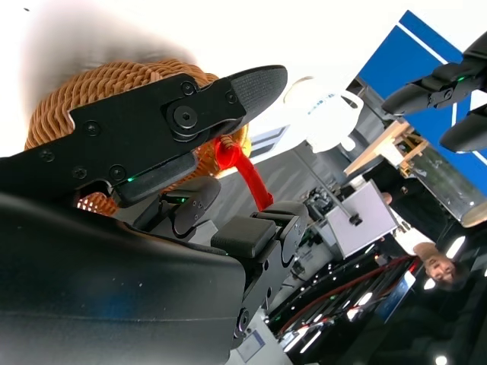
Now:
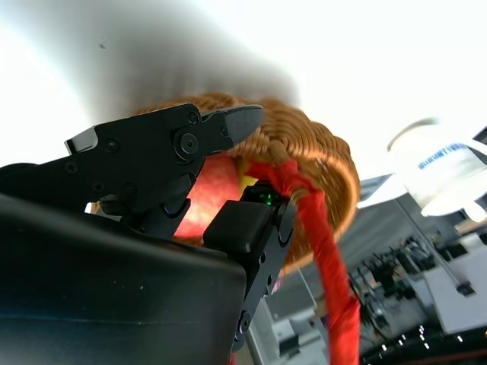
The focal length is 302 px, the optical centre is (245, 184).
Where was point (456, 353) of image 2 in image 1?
[356, 278]
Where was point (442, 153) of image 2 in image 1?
[322, 101]
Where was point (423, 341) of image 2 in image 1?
[331, 275]
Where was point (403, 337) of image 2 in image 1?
[316, 276]
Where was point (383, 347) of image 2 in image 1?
[302, 288]
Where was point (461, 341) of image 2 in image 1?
[358, 267]
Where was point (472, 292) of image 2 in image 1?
[361, 221]
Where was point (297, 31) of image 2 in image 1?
[200, 0]
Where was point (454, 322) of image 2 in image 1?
[350, 248]
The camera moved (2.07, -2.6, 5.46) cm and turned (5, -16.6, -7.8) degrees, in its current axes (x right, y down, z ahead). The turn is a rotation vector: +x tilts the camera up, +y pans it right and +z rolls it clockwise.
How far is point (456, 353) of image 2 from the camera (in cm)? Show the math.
Match in image 1: (356, 278)
Lens distortion: small
Corrected for the turn = (356, 278) rotated by (-5, 16.6, 7.8) degrees = (457, 351)
Disparity in y = 351 - 353 = -2 px, too small to triangulate
Depth by eye ≈ 386.5 cm
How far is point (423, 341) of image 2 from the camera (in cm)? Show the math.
Match in image 1: (331, 275)
Lens distortion: small
Corrected for the turn = (331, 275) rotated by (-5, 16.6, 7.8) degrees = (424, 339)
Disparity in y = 339 - 341 = -2 px, too small to triangulate
Depth by eye ≈ 413.8 cm
